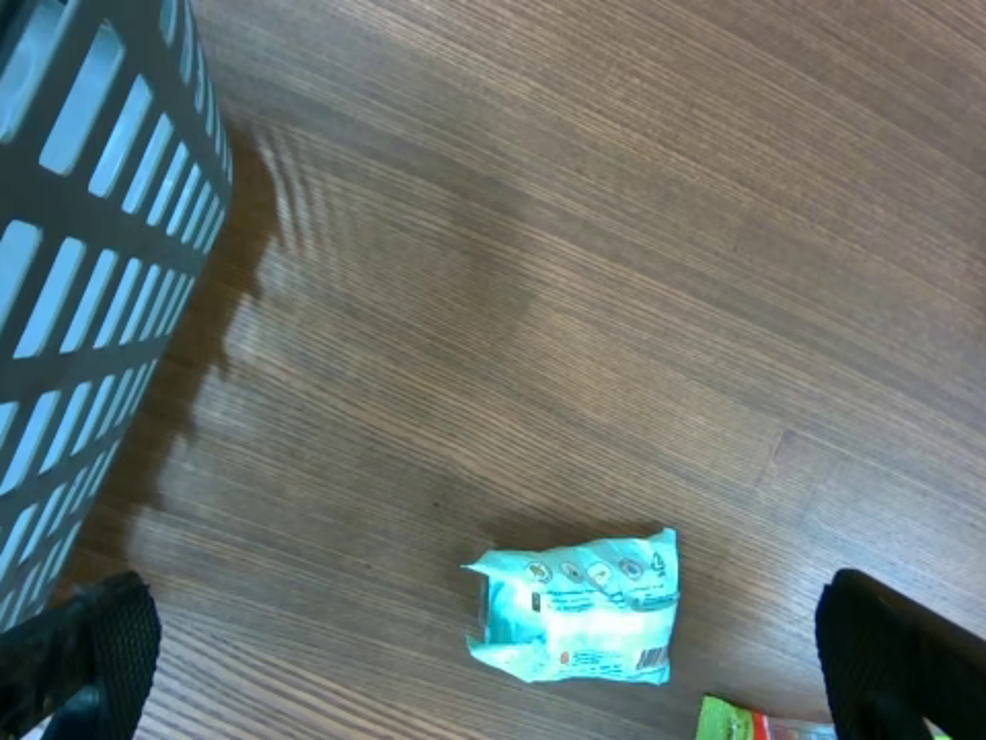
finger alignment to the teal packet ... 4cm to the right; 17cm down
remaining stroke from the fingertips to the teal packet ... 16cm
